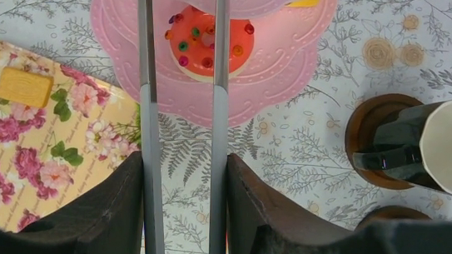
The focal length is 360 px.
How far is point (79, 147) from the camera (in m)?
0.397
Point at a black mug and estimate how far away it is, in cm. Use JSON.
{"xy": [444, 148], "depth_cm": 29.4}
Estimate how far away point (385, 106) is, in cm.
40.5
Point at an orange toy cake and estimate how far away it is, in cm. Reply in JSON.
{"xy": [190, 36], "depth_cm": 27.7}
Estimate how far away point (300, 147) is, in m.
0.411
